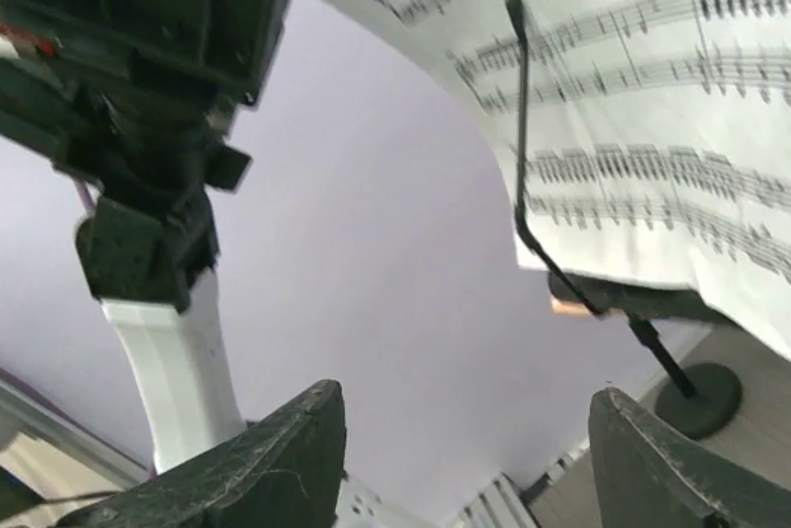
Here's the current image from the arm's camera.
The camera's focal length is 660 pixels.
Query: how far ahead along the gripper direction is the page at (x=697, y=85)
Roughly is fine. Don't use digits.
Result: Nine centimetres.
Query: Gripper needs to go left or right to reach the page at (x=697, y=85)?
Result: Right.
